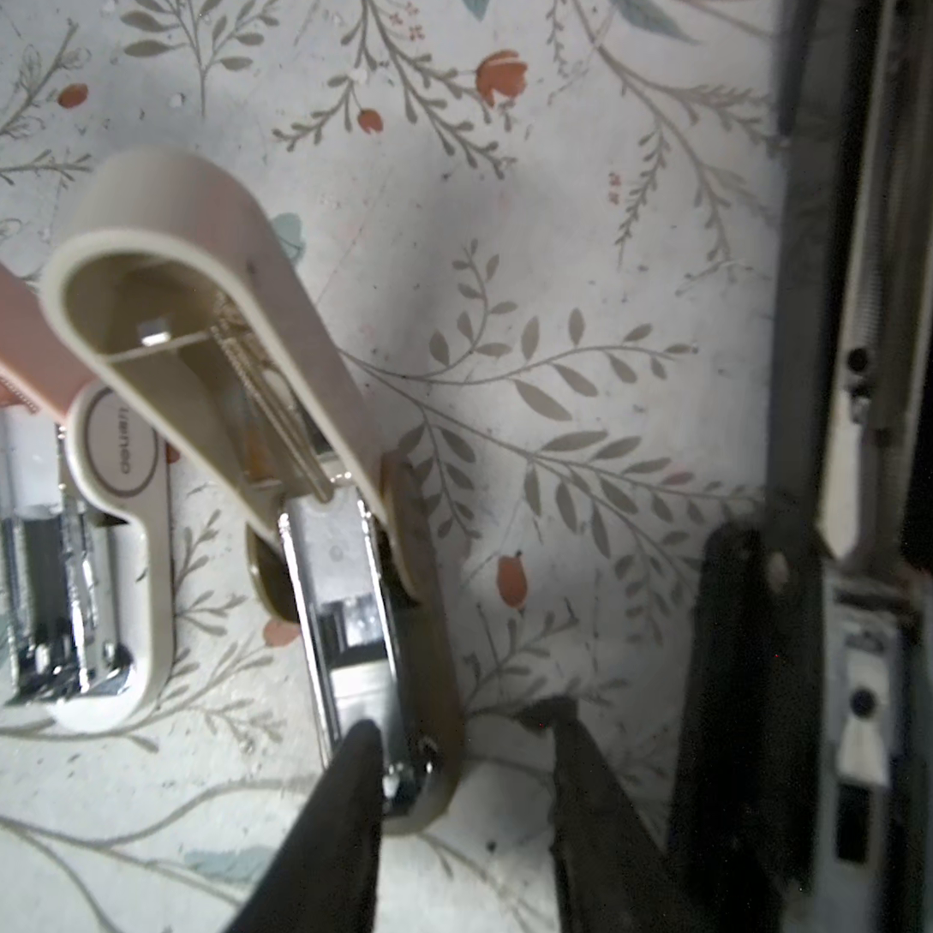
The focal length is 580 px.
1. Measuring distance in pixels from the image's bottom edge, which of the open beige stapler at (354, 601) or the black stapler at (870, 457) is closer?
the open beige stapler
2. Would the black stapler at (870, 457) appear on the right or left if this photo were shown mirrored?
left
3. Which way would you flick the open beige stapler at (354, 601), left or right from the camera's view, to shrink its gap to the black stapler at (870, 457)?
right
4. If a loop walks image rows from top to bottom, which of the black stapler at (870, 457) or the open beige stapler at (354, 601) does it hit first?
the black stapler
